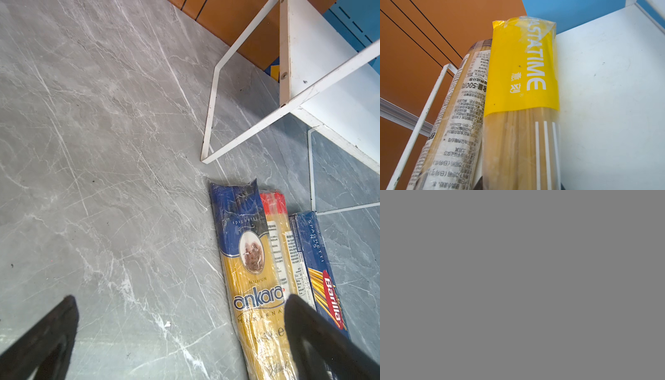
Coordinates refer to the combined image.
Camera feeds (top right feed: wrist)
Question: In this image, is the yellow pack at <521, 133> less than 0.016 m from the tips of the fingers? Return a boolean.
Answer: false

